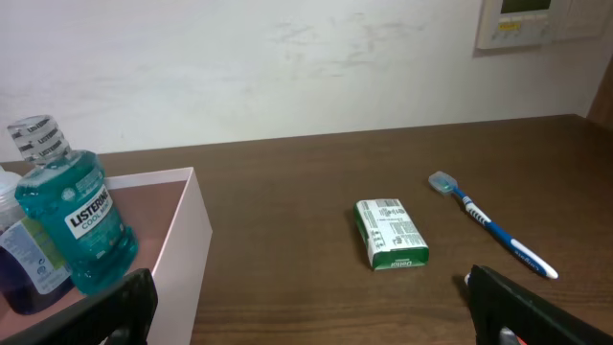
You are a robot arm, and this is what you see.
fingertip distance (the toothbrush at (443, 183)) - 37.5 cm
fingertip-to-bottle at (62, 195) lateral offset - Left: 20.6 cm
fingertip plane to the bottle at (62, 195) - 15.6 cm
